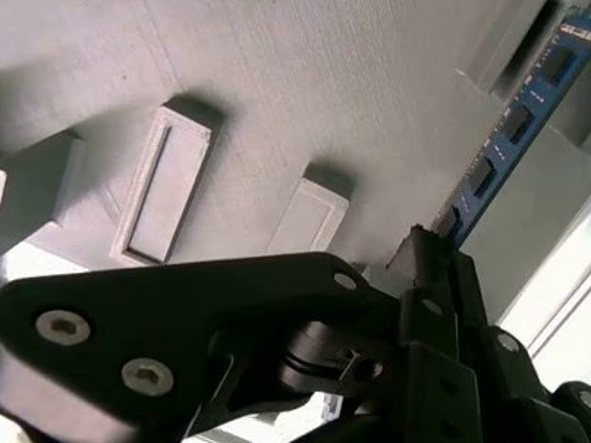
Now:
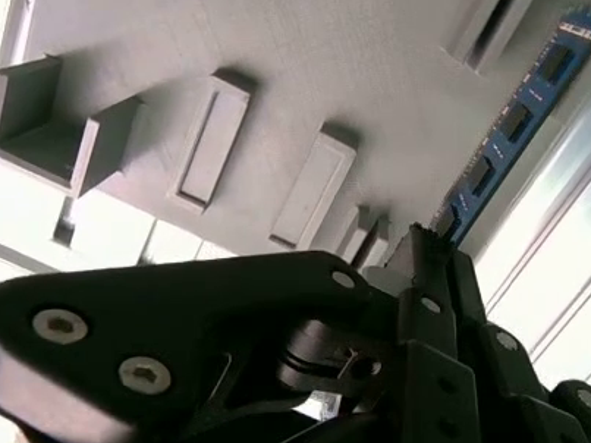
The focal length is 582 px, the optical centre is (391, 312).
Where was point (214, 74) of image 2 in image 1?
[167, 103]
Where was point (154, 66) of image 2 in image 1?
[91, 93]
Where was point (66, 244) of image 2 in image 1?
out of view
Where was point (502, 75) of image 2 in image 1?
hidden
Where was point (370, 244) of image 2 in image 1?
hidden
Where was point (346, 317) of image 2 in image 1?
on the gripper
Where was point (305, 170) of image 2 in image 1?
[285, 223]
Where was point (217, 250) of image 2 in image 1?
hidden
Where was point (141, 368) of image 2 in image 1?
on the gripper
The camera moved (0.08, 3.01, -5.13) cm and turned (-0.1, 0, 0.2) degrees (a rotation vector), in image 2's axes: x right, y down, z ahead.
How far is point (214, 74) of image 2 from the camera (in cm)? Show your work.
Same point in image 1: (167, 103)
Lens distortion: small
Corrected for the turn = (167, 103) rotated by (0.1, 0, -0.2) degrees = (166, 103)
Disparity in x = 166 - 214 = -48 px
Pixels from centre = 166 - 391 = -225 px
Depth = (focal length * move right - pixels from centre * move ahead) / disparity = (582 * 0.08 - (-225) * (-5.13)) / (-48) = (46.56 - 1154.25) / (-48) = -1107.69 / (-48) = 23.1 cm
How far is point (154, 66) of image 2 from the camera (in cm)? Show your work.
Same point in image 1: (91, 93)
Lens distortion: small
Corrected for the turn = (91, 93) rotated by (0.1, 0, -0.2) degrees = (90, 93)
Disparity in x = 90 - 154 = -64 px
Pixels from centre = 90 - 391 = -301 px
Depth = (focal length * move right - pixels from centre * move ahead) / disparity = (582 * 0.08 - (-301) * (-5.13)) / (-64) = (46.56 - 1544.13) / (-64) = -1497.57 / (-64) = 23.4 cm
